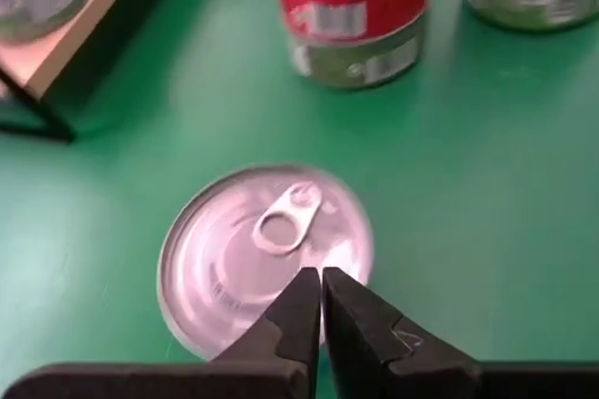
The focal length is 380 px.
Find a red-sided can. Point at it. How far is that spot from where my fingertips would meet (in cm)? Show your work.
Where the fingertips would meet: pixel (321, 282), depth ~ 11.0 cm
Red-sided can: pixel (325, 21), depth ~ 18.6 cm
Forward = object depth - fingertip depth = 18.6 - 11.0 = 7.6 cm
Right of the fingertips ~ 0.9 cm
Down from the fingertips ~ -11.4 cm
Straight-line distance = sqrt(forward**2 + right**2 + down**2) = sqrt(7.6**2 + 0.9**2 + (-11.4)**2) = 13.7 cm
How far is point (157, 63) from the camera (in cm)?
27.9
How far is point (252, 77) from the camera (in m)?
0.25
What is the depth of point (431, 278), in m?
0.16
